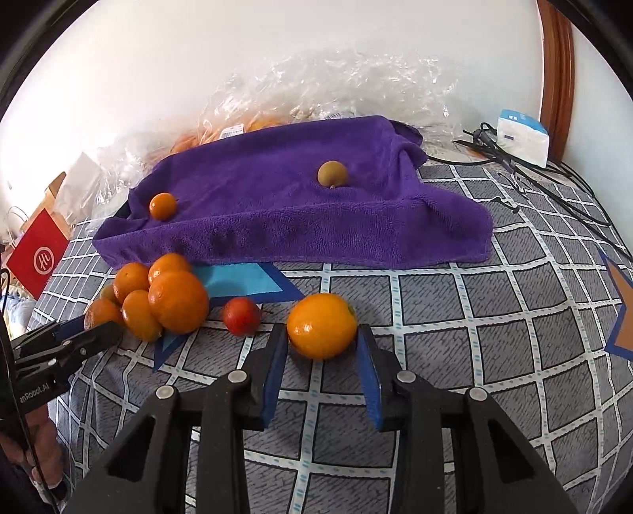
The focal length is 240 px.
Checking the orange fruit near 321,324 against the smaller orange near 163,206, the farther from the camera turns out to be the smaller orange.
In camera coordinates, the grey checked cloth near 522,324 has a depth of 10.6 centimetres.
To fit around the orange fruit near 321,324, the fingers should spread 3.2 centimetres.
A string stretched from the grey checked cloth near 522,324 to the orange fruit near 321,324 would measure 11.9 centimetres.
